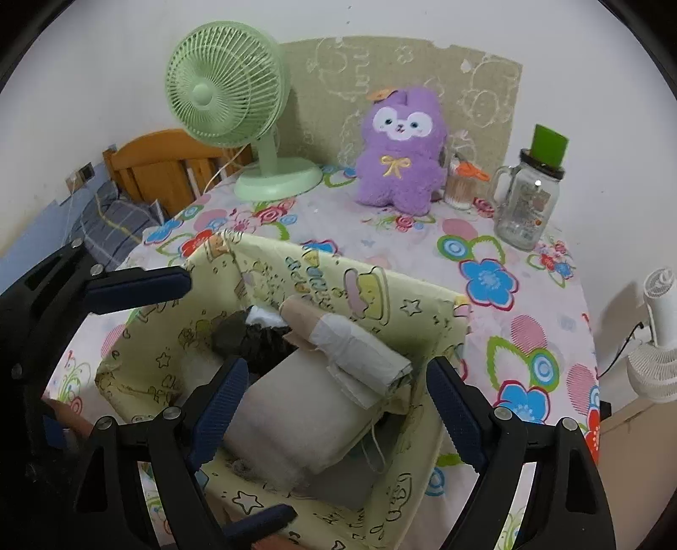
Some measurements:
What is the depth value of the purple plush bunny located at <400, 157> (cm)?
roughly 32.8 cm
distance from the yellow cloth bin located at <427, 305> to the purple plush bunny located at <400, 157> (cm)?
roughly 26.6 cm
dist pixel <192, 293> to pixel <345, 260> (cm)?
roughly 11.9 cm
If I'm looking through this camera, how far away is pixel <316, 408> (cm)?
roughly 13.4 cm
